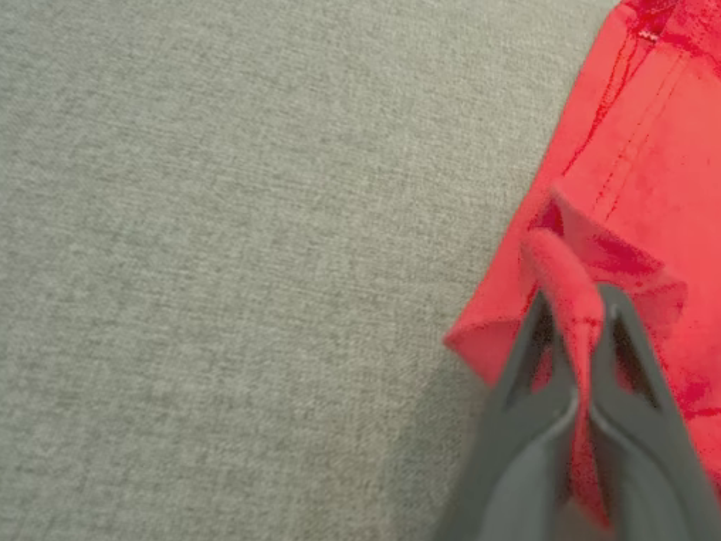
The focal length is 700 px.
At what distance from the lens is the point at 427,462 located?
0.14m

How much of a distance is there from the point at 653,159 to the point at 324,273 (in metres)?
0.12

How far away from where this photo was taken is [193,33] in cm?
21.4

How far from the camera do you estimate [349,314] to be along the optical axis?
15.9cm

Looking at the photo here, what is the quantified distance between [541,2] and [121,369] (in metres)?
0.23

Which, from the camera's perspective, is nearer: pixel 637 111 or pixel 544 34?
pixel 637 111

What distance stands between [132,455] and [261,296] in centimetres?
4.1

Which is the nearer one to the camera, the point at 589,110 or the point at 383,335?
the point at 383,335

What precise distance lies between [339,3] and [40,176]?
0.381ft

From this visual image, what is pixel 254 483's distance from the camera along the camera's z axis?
0.13 meters

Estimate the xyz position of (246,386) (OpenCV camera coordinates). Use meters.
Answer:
(-0.021, 0.023, 0.146)

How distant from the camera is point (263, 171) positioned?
0.18 metres

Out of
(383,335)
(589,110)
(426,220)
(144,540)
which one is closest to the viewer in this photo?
(144,540)

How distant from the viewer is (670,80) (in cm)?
24.9

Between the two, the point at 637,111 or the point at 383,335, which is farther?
the point at 637,111

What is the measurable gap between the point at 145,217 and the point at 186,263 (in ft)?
0.05

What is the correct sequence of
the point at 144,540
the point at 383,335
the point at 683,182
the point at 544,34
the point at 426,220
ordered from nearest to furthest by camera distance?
the point at 144,540, the point at 383,335, the point at 426,220, the point at 683,182, the point at 544,34

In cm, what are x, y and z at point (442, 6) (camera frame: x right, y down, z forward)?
(3.0, -9.9, 25.8)

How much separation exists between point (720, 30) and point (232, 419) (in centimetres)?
24.7

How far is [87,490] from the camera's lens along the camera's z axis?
131 mm

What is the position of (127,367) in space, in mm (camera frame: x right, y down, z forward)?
(-42, 18, 145)

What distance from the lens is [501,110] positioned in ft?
0.72

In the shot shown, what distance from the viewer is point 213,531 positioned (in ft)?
0.42
